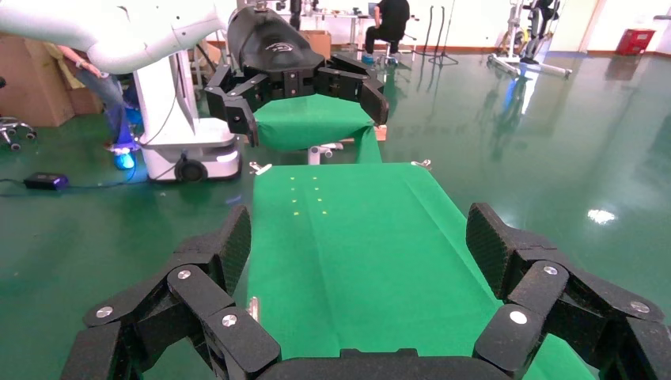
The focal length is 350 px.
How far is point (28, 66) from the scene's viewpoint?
7.305 feet

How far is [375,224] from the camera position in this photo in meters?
0.850

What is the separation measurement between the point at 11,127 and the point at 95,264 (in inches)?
63.48

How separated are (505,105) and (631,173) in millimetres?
1183

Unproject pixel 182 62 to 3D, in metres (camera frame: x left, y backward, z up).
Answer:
(0.763, -1.684, 0.642)

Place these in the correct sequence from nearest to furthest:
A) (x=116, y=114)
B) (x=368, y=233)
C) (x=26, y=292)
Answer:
(x=368, y=233) < (x=26, y=292) < (x=116, y=114)

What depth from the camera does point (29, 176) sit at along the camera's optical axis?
71.22 inches

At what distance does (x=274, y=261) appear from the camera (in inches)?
29.17

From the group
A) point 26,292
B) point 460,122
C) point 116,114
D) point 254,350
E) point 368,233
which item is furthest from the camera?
point 460,122

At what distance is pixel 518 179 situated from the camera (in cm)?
203.4

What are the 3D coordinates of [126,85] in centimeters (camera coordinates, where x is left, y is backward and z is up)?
(116.7, -188.9, 59.6)

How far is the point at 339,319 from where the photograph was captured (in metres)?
0.623

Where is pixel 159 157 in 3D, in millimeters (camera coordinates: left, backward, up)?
(916, -1764, 188)

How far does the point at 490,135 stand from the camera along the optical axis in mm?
2522

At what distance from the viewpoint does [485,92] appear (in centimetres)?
331.6

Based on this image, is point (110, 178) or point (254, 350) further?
point (110, 178)

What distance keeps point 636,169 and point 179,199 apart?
2.701 meters

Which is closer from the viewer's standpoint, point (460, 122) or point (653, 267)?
point (653, 267)

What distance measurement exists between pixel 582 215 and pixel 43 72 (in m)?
3.414

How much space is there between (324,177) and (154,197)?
3.659 ft

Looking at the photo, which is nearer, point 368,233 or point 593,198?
point 368,233

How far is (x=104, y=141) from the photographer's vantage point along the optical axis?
2251 millimetres

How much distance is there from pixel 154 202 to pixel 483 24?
451.4 cm
